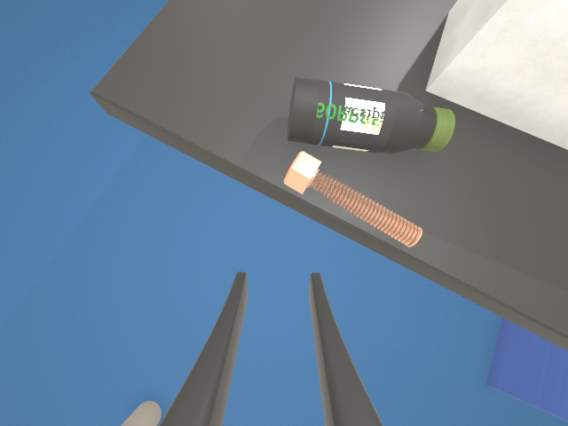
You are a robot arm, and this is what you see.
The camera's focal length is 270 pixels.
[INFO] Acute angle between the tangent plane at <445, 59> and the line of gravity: 0 deg
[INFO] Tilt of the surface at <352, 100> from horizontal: 5 deg
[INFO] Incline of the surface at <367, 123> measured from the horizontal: 40 deg
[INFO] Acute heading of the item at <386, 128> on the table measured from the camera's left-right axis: 5 deg
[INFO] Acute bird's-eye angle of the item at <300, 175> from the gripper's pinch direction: 30 deg
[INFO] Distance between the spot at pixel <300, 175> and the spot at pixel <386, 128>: 6 cm
